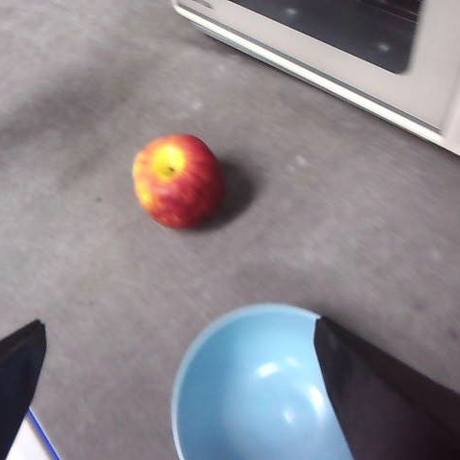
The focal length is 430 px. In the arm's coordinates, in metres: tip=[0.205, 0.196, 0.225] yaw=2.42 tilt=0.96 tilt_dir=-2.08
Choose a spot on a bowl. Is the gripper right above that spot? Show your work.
Bowl: pixel (259, 384)
Going straight down, the gripper lands at: (266, 426)
Gap right in the picture ≈ -0.002 m
Gap up in the picture ≈ 0.025 m
Picture right, in the arm's axes = (cos(yaw), sin(yaw)) = (cos(2.42), sin(2.42)) = (-0.751, 0.661)
Picture up, in the arm's axes = (-sin(yaw), cos(yaw)) = (-0.661, -0.751)
Move = gap right * picture right + gap up * picture up = -0.002 * (-0.751, 0.661) + 0.025 * (-0.661, -0.751) = (-0.015, -0.020) m
Goal = tip + move = (0.205, 0.196) + (-0.015, -0.020) = (0.190, 0.176) m
Length of the move = sqrt((-0.015)^2 + (-0.020)^2) = 0.025 m
Lined up (within 0.02 m)? 0.025 >= 0.02, so no
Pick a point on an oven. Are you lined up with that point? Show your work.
Oven: pixel (364, 49)
Going straight down, the gripper lands at: (266, 426)
Gap right in the picture ≈ 0.103 m
Gap up in the picture ≈ 0.234 m
Picture right, in the arm's axes = (cos(yaw), sin(yaw)) = (cos(2.42), sin(2.42)) = (-0.751, 0.661)
Picture up, in the arm's axes = (-sin(yaw), cos(yaw)) = (-0.661, -0.751)
Move = gap right * picture right + gap up * picture up = 0.103 * (-0.751, 0.661) + 0.234 * (-0.661, -0.751) = (-0.232, -0.108) m
Goal = tip + move = (0.205, 0.196) + (-0.232, -0.108) = (-0.027, 0.088) m
Length of the move = sqrt((-0.232)^2 + (-0.108)^2) = 0.256 m
Lined up (within 0.02 m)? 0.256 >= 0.02, so no
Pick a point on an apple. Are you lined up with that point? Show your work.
Apple: pixel (177, 181)
Going straight down, the gripper lands at: (266, 426)
Gap right in the picture ≈ -0.043 m
Gap up in the picture ≈ 0.162 m
Picture right, in the arm's axes = (cos(yaw), sin(yaw)) = (cos(2.42), sin(2.42)) = (-0.751, 0.661)
Picture up, in the arm's axes = (-sin(yaw), cos(yaw)) = (-0.661, -0.751)
Move = gap right * picture right + gap up * picture up = -0.043 * (-0.751, 0.661) + 0.162 * (-0.661, -0.751) = (-0.075, -0.150) m
Goal = tip + move = (0.205, 0.196) + (-0.075, -0.150) = (0.130, 0.046) m
Length of the move = sqrt((-0.075)^2 + (-0.150)^2) = 0.168 m
Lined up (within 0.02 m)? 0.168 >= 0.02, so no
